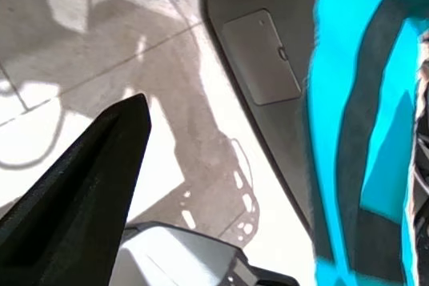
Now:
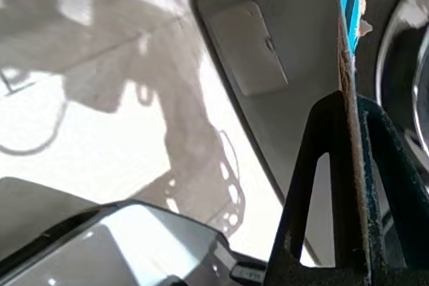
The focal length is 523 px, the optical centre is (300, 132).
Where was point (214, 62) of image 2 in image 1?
[225, 71]
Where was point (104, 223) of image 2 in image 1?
[126, 246]
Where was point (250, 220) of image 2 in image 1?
[264, 229]
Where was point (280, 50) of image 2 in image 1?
[293, 59]
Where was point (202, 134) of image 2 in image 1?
[216, 144]
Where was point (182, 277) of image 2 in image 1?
out of view
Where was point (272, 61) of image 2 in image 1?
[285, 70]
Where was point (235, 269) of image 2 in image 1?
out of view
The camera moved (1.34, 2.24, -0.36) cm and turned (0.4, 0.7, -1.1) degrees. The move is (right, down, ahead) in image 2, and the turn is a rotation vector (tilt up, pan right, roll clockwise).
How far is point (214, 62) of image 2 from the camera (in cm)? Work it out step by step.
Match in image 1: (225, 71)
Lens distortion: small
Corrected for the turn = (225, 71) rotated by (-0.4, -0.7, 1.1) degrees = (220, 73)
Shift in y = 73 - 62 = 11 px
Pixels from centre = 73 - 132 = -59 px
Depth = (focal length × move down - pixels from centre × move ahead) / shift = (523 × 2.24 - (-59) × (-0.36)) / 11 = (1171.52 - 21.24) / 11 = 1150.28 / 11 = 104.6 cm
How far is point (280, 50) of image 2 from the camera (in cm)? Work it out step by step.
Match in image 1: (293, 59)
Lens distortion: small
Corrected for the turn = (293, 59) rotated by (-0.4, -0.7, 1.1) degrees = (288, 63)
Shift in y = 63 - 50 = 13 px
Pixels from centre = 63 - 132 = -69 px
Depth = (focal length × move down - pixels from centre × move ahead) / shift = (523 × 2.24 - (-69) × (-0.36)) / 13 = (1171.52 - 24.84) / 13 = 1146.68 / 13 = 88.2 cm
